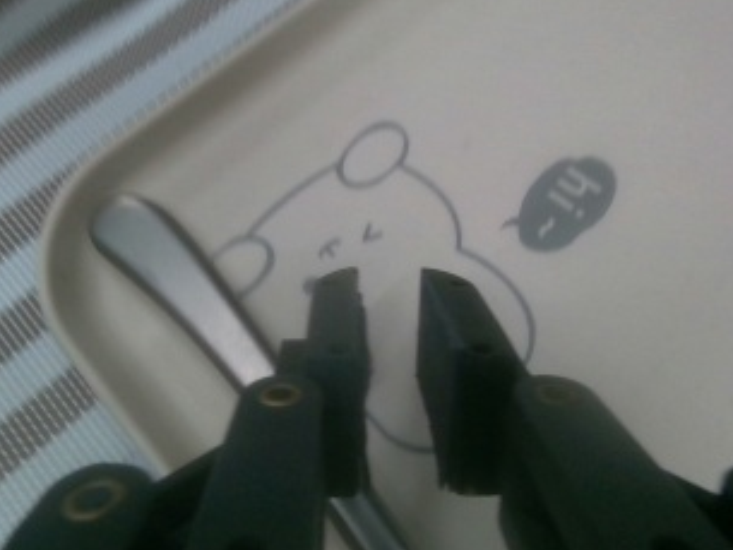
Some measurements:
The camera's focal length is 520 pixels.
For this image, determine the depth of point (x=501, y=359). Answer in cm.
7.3
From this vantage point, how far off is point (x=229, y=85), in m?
0.136
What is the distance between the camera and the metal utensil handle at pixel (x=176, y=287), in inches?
4.9
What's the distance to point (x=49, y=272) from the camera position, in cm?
11.6
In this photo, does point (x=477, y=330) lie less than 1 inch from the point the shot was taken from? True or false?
false
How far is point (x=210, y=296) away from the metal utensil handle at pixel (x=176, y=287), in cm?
0.9
